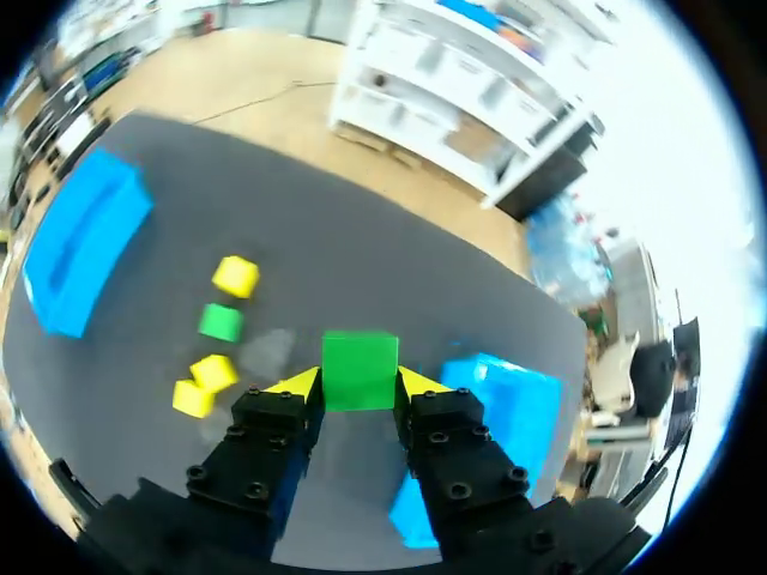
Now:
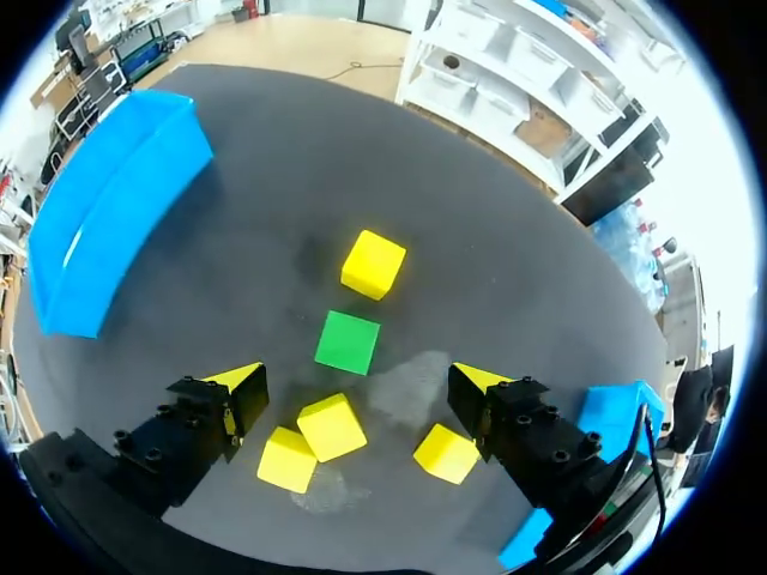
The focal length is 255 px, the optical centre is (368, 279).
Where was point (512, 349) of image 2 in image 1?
[344, 330]
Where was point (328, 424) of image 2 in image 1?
[208, 371]
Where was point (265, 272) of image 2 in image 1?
[182, 284]
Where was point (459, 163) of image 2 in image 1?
[315, 195]
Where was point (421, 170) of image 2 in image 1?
[282, 206]
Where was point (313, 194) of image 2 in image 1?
[210, 232]
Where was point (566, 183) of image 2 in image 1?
[496, 185]
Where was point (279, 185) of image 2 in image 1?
[191, 227]
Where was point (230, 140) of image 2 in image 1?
[163, 193]
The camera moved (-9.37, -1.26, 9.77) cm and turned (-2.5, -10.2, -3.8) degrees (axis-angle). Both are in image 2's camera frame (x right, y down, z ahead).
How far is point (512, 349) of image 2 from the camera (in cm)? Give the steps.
Same point in image 1: (344, 330)
Lens distortion: too large to triangulate
Depth by eye ≈ 17.1 cm
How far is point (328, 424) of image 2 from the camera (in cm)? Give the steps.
Same point in image 1: (208, 371)
Lens distortion: too large to triangulate
Depth by eye ≈ 11.8 cm
